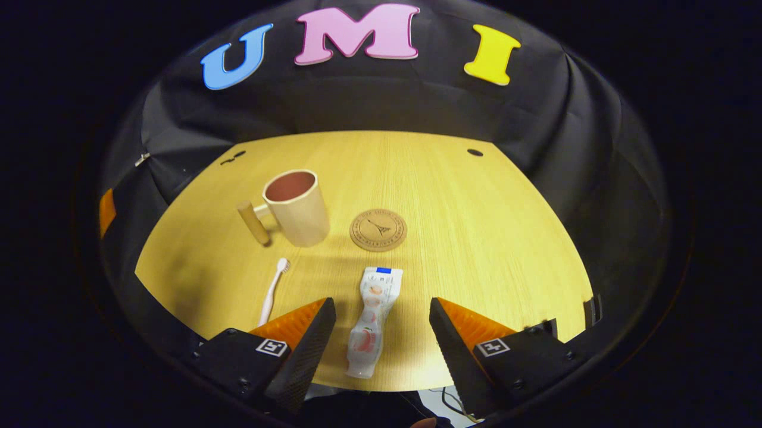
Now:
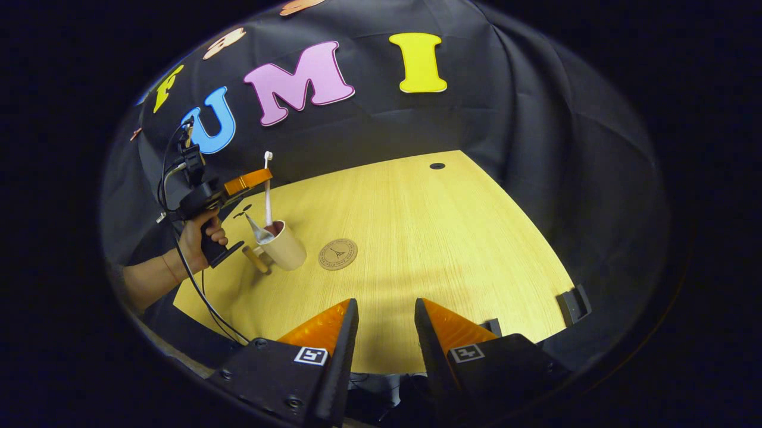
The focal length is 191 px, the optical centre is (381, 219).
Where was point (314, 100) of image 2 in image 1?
[369, 50]
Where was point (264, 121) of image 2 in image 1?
[299, 59]
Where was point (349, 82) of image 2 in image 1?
[415, 45]
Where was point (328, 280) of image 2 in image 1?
[369, 265]
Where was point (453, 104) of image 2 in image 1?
[506, 100]
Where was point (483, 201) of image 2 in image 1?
[526, 200]
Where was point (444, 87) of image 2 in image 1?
[506, 82]
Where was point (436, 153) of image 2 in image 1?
[469, 139]
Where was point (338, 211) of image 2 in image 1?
[369, 175]
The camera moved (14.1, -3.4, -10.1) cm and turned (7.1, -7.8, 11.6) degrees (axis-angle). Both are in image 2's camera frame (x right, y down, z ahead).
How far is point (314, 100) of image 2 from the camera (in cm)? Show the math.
In image 1: (369, 50)
Lens distortion: too large to triangulate
Depth by eye ≈ 52.6 cm
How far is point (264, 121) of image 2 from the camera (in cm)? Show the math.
In image 1: (299, 59)
Lens distortion: too large to triangulate
Depth by eye ≈ 54.6 cm
